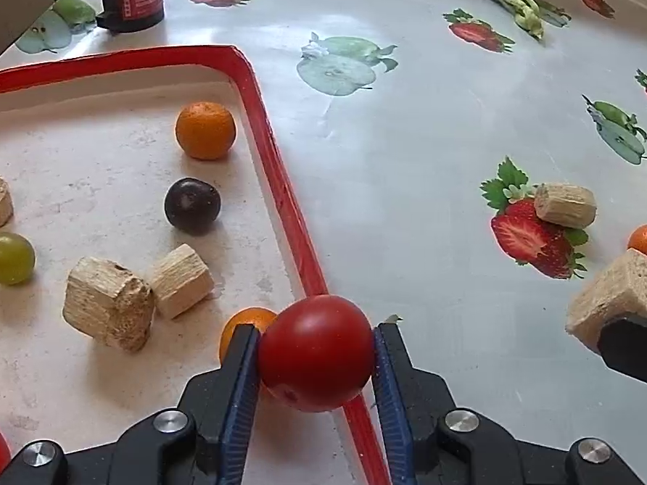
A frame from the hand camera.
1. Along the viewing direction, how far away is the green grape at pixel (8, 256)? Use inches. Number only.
6.8
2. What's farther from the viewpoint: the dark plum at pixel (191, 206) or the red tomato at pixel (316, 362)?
dark plum
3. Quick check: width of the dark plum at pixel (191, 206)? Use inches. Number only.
1.1
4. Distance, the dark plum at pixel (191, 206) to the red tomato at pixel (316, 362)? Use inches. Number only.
5.1
